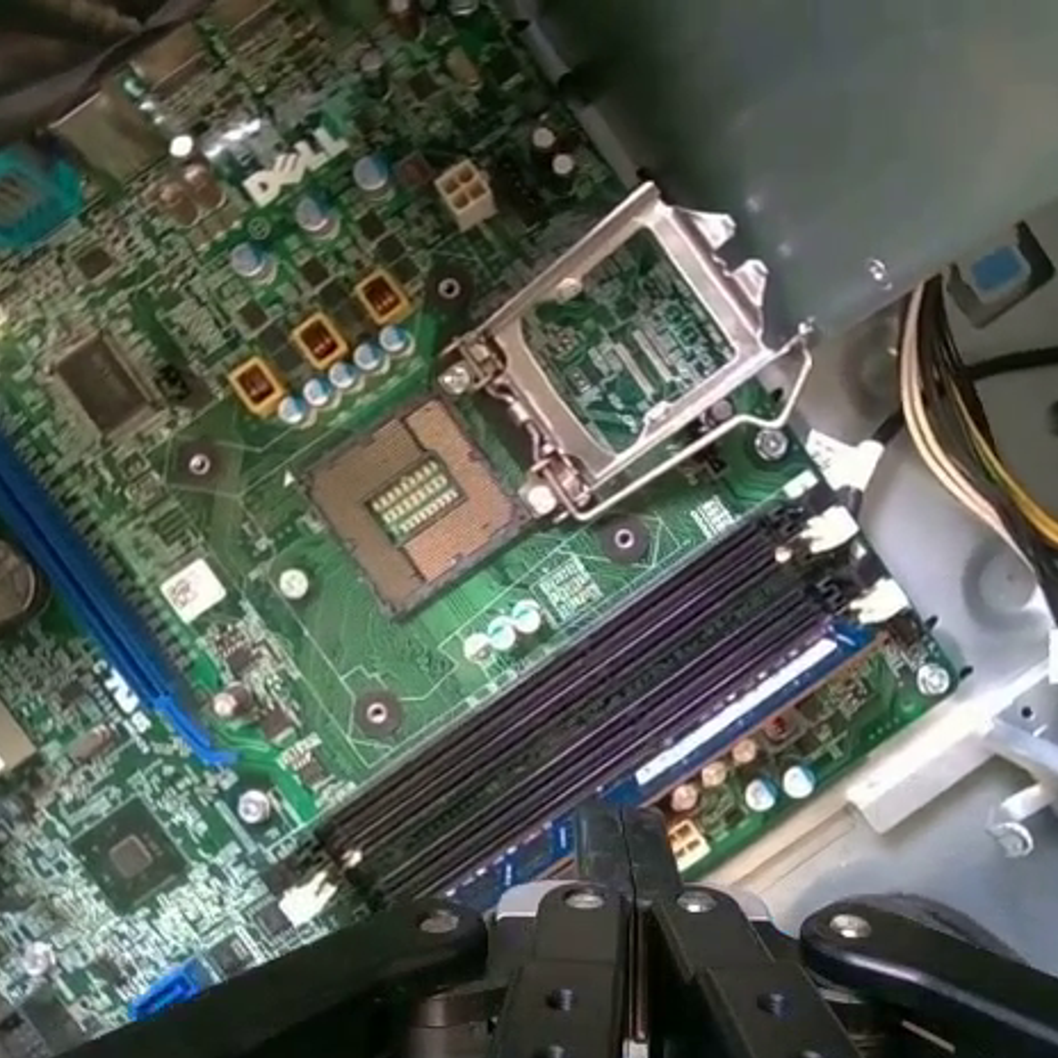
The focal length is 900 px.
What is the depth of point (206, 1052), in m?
0.081
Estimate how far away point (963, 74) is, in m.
0.108
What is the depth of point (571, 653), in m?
0.218
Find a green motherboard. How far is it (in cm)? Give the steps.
Position in the image: (336, 616)
Edge pixels: (7, 253), (460, 719)
Size in pixels = sqrt((460 - 7)^2 + (719 - 253)^2) = 650 px
Physical size: about 16.0 cm
Depth = focal length * physical size / size in pixels = 900 * 16.0 / 650 = 22.2 cm
